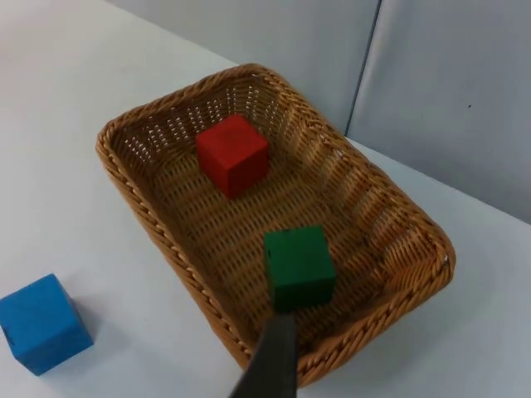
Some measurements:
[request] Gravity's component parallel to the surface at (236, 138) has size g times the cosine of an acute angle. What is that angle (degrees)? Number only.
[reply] 89
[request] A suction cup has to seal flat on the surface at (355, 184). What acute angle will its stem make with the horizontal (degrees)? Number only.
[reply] 21
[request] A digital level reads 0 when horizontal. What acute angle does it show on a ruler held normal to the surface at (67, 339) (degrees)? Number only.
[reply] 1
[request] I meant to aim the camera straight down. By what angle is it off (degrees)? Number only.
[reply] 34
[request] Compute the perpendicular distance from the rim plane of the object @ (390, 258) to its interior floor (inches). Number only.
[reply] 2.2
